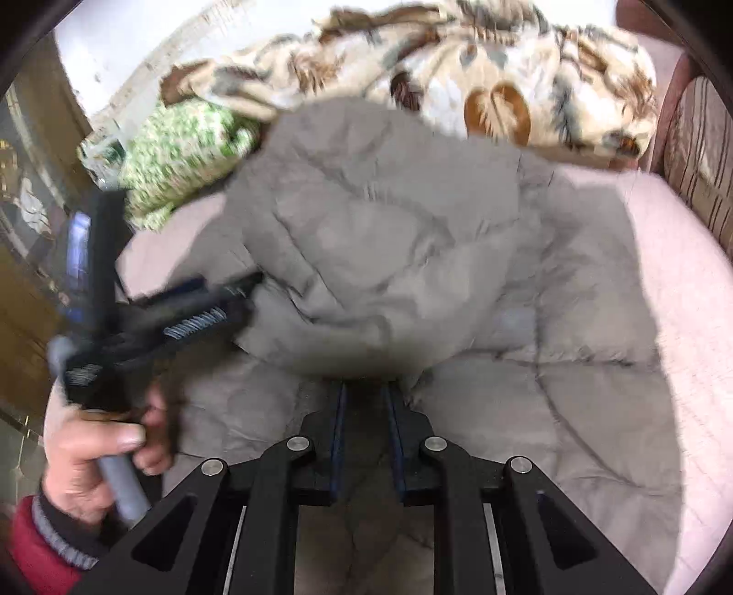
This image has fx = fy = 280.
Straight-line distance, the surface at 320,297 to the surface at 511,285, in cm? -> 12.1 cm
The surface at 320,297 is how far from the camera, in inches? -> 6.0 in
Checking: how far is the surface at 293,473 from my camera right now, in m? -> 0.067 m
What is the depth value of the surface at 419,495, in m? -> 0.063 m
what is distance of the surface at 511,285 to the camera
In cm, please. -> 16.5 cm
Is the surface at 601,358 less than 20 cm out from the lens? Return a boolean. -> true
